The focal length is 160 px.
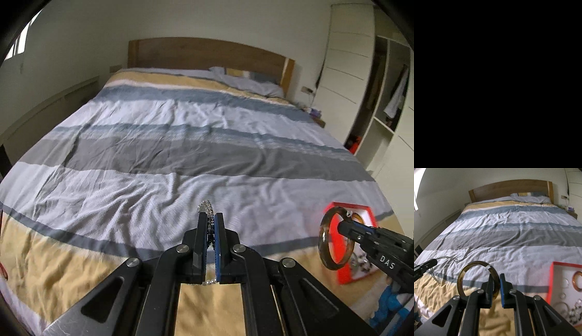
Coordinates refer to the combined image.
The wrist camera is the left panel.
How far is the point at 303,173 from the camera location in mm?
437

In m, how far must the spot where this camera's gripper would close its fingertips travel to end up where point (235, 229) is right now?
0.16

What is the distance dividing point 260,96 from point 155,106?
3.251 feet

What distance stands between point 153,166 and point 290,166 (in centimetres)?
39.7

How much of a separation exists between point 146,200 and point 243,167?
0.25 metres

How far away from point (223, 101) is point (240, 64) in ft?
2.98

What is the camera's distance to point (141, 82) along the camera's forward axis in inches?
40.00

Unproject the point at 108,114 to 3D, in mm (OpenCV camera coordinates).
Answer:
(-463, -277, 574)

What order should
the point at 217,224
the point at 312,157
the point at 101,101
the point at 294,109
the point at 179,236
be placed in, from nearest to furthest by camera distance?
1. the point at 217,224
2. the point at 179,236
3. the point at 312,157
4. the point at 101,101
5. the point at 294,109

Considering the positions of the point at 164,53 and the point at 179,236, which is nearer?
the point at 179,236

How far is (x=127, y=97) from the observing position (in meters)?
0.80

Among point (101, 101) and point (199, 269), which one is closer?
point (199, 269)

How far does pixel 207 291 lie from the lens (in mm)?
188

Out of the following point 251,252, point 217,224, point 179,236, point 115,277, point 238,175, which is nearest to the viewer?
point 115,277

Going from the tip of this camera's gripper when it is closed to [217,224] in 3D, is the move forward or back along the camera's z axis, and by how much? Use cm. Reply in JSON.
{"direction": "back", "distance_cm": 2.9}

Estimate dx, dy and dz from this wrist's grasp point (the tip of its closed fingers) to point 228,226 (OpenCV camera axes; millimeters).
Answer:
(32, 56, 147)

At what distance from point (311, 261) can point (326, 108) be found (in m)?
2.01

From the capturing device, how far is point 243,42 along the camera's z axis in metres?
1.23

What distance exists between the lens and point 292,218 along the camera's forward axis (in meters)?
0.31

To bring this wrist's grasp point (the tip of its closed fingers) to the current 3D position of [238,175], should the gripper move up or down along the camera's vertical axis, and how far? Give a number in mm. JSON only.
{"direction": "up", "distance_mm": 37}

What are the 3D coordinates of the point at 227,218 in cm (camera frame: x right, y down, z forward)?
(3.1, 7.8, 29.2)

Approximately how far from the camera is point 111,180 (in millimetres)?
310

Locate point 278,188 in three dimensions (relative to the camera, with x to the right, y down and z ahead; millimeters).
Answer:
(172, 32, 376)

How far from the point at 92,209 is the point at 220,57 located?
1719 millimetres

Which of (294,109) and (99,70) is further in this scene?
(99,70)

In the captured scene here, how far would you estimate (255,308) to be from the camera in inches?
1.51

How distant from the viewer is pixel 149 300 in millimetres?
39
